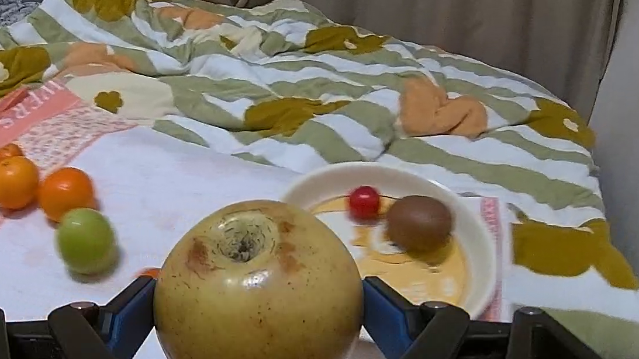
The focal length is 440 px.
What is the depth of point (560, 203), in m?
0.675
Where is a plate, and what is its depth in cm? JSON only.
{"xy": [319, 187], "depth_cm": 41.0}
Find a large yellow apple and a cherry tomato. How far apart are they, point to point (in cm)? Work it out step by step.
Large yellow apple: at (261, 290), depth ≈ 10.9 cm
Cherry tomato: at (365, 198), depth ≈ 39.1 cm
Gap in the image plane ≈ 9.9 cm
Depth gap = 39.1 − 10.9 = 28.2 cm
Straight-line distance = √(gap in the image plane² + depth gap²) = √(9.9² + 28.2²) = 29.9 cm
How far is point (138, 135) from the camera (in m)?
0.535
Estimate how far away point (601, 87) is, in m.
1.005
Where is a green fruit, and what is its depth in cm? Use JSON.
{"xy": [85, 240], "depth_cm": 33.1}
